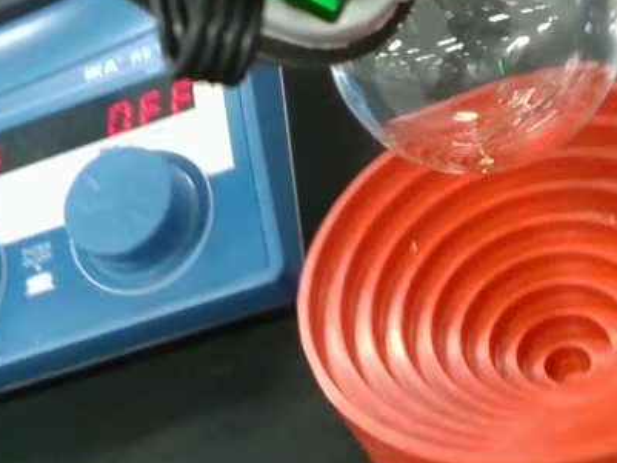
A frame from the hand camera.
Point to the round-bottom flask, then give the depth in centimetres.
(496, 54), 15.3 centimeters

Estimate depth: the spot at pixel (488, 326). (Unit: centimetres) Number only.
20.1

